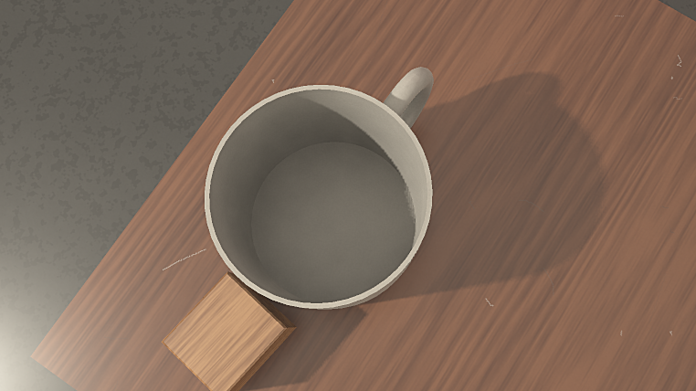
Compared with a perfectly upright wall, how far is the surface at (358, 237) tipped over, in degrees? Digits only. 90
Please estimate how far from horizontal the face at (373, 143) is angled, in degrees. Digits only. 88
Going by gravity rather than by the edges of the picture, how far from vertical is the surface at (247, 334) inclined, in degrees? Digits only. 90
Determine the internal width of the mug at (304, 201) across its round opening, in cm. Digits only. 9.0
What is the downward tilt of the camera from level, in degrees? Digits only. 78
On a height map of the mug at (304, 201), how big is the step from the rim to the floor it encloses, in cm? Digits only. 7.6
